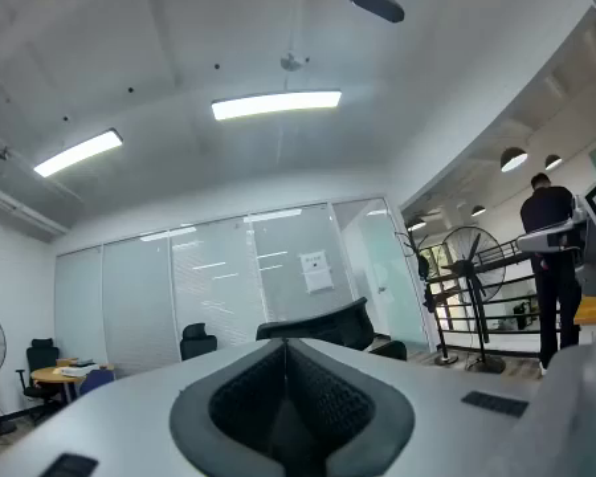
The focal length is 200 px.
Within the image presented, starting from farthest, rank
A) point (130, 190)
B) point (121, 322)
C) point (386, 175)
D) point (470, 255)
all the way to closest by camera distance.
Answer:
point (386, 175), point (130, 190), point (121, 322), point (470, 255)

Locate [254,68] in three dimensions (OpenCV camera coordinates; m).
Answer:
(-0.479, -2.024, 1.904)

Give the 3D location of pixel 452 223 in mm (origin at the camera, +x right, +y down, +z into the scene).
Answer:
(3784, -375, 4255)

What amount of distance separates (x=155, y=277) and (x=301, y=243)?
188.1 cm

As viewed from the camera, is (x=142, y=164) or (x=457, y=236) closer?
(x=457, y=236)

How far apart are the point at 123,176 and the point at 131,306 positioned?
2.024 m

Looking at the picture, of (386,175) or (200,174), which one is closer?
(200,174)

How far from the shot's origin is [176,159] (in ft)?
8.675

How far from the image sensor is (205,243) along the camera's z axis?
2.329 meters

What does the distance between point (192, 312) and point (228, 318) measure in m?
0.430

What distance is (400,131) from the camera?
2.624 metres

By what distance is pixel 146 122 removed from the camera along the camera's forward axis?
6.518 feet

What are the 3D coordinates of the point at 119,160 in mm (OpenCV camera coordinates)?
(-2663, -1188, 2243)

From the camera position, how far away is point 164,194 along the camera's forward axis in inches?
96.20

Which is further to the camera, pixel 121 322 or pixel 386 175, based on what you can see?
pixel 386 175

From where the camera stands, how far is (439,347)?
2278 mm

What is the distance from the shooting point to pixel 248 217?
99.32 inches

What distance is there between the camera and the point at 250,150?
9.390 ft

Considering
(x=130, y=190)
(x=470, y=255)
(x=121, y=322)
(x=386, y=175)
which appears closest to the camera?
(x=470, y=255)

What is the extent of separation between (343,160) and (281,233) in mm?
1602

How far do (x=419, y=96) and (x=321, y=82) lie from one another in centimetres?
130.9

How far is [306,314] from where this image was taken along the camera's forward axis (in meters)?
2.249

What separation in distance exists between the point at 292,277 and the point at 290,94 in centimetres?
192.8
